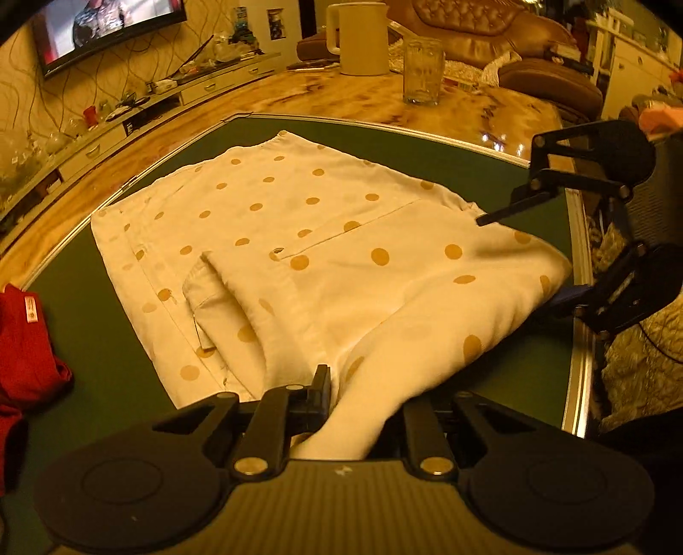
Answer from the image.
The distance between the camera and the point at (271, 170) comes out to 352mm.
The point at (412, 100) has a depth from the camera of 540mm.
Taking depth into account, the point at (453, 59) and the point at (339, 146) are 1742mm apart.
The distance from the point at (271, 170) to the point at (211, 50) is 2512mm.
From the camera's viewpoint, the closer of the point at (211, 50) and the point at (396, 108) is the point at (396, 108).
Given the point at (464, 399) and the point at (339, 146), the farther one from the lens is the point at (339, 146).
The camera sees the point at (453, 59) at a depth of 1472mm.
